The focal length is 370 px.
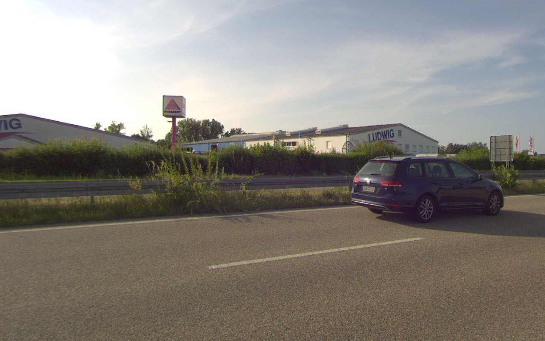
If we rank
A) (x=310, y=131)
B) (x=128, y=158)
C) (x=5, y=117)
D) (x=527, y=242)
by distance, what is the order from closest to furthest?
(x=527, y=242), (x=128, y=158), (x=5, y=117), (x=310, y=131)

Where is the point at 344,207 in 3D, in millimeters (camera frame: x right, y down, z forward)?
(1444, 713, 7355)

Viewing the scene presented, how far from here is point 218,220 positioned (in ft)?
26.1

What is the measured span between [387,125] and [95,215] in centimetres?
6387

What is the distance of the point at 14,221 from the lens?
765cm

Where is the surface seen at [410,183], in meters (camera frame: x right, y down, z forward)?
(3.03, 0.28, 8.00)

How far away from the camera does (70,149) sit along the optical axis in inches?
1093

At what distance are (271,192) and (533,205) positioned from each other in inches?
313

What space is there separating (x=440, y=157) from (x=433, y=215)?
39.9m

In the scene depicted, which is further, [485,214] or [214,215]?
[485,214]

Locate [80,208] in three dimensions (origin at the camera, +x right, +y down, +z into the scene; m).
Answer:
(-4.39, 0.83, 8.77)

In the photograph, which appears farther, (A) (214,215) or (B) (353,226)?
(A) (214,215)

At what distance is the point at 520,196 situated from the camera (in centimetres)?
1322

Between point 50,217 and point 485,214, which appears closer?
point 50,217

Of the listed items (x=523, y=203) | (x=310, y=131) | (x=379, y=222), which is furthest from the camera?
(x=310, y=131)

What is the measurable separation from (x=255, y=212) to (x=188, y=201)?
1681 millimetres

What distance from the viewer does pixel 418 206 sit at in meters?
8.28

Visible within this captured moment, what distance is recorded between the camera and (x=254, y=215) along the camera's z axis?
865 centimetres

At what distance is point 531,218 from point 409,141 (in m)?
66.5

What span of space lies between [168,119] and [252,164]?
14.1 meters

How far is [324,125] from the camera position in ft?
231

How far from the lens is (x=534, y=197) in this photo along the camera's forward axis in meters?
12.9

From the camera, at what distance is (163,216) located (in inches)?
334
